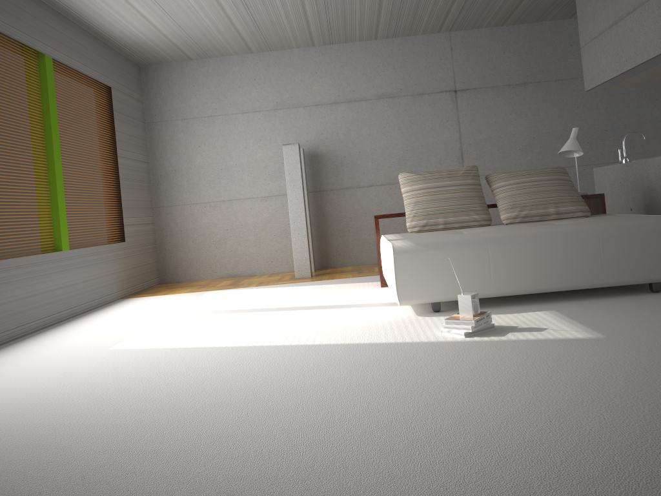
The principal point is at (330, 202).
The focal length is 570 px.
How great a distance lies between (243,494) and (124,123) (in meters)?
6.52

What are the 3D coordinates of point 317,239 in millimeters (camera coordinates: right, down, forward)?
(-187, 531, 8066)

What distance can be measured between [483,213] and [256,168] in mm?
3786

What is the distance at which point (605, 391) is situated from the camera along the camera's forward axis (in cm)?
223

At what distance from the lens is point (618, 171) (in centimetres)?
638

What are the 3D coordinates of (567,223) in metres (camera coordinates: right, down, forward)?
(1.98, 0.17, 4.77)

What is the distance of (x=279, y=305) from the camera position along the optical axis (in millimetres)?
5155

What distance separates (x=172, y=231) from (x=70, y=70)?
2617 mm

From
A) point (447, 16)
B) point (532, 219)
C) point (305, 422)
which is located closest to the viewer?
point (305, 422)

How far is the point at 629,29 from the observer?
19.2ft

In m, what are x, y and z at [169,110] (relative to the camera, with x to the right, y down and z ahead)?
(-2.31, -1.31, 8.17)

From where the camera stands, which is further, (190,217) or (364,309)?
(190,217)

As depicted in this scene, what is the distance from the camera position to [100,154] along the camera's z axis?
22.3 feet

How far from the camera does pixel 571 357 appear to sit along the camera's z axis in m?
2.71

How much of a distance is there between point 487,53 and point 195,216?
472 centimetres

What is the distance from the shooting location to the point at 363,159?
8.05 metres

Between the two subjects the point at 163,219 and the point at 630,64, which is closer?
the point at 630,64

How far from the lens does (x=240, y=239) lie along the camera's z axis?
8.11 metres

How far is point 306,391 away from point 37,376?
180cm

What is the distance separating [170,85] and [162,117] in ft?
1.56

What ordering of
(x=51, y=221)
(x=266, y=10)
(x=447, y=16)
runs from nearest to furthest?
1. (x=51, y=221)
2. (x=266, y=10)
3. (x=447, y=16)

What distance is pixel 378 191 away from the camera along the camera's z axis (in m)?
8.04

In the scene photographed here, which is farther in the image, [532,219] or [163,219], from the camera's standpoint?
[163,219]
